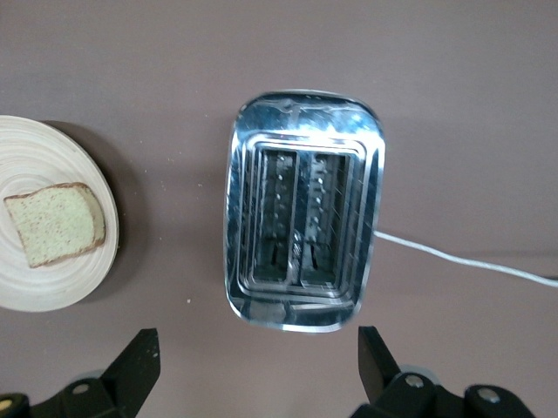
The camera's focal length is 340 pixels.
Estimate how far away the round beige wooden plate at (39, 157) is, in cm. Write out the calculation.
Actual size ≈ 27.6 cm
Edge pixels: (59, 131), (59, 307)
Size in the image = 307 - 131 = 176 px
Distance from the camera = focal length · actual size / size in the image = 340 · 27.6 / 176 = 53.3 cm
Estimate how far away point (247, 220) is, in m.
0.345
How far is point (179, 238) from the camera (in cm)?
53.8
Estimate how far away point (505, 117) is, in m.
0.478
